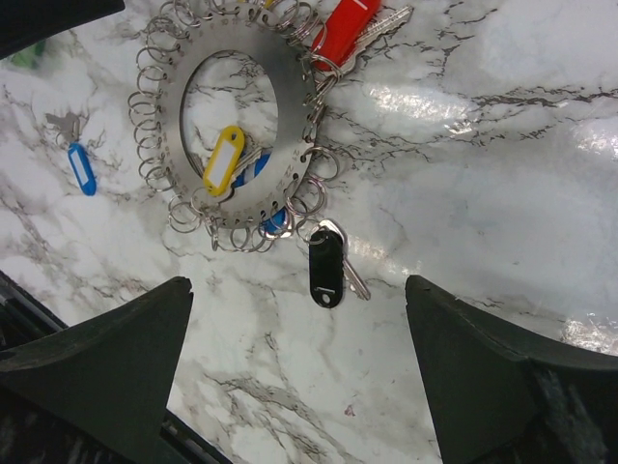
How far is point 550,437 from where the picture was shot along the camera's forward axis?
6.2 cm

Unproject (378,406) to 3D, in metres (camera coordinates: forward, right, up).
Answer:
(0.229, 0.040, -0.105)

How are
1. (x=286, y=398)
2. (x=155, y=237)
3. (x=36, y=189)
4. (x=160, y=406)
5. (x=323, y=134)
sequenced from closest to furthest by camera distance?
1. (x=160, y=406)
2. (x=323, y=134)
3. (x=286, y=398)
4. (x=155, y=237)
5. (x=36, y=189)

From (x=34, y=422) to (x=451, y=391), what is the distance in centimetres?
9.3

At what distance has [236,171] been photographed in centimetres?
24.3

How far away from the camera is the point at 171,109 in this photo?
0.271 metres

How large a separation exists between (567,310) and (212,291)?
0.726 ft

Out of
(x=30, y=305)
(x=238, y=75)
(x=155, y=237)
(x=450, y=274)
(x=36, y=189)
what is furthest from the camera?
(x=30, y=305)

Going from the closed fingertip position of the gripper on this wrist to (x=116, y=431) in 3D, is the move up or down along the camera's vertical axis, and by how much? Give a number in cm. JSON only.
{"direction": "down", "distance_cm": 2.9}

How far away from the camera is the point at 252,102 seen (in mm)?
239

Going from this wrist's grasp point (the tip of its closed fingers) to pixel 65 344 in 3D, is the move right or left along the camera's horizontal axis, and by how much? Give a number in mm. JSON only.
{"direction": "left", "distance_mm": 48}

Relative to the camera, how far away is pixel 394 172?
20.2 cm

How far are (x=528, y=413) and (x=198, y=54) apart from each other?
26.6 cm

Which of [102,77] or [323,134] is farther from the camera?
[102,77]

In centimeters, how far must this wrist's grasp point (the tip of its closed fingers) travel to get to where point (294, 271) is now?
9.5

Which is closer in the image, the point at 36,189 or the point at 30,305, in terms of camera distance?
the point at 36,189

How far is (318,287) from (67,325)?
32.2 cm

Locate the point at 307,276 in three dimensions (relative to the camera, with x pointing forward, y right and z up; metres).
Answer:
(0.239, -0.003, -0.027)

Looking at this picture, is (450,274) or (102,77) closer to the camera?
(450,274)

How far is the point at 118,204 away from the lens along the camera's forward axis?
1.062 ft

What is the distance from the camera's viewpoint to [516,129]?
171 millimetres

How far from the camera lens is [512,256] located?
0.590 ft

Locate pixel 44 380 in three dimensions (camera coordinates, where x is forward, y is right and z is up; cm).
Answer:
(6.8, -4.8, -2.6)

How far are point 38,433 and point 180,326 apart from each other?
6.9cm

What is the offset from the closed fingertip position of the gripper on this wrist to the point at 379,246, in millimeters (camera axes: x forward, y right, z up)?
(64, 44, 12)

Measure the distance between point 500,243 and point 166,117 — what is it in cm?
23.4

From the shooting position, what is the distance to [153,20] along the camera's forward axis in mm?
270
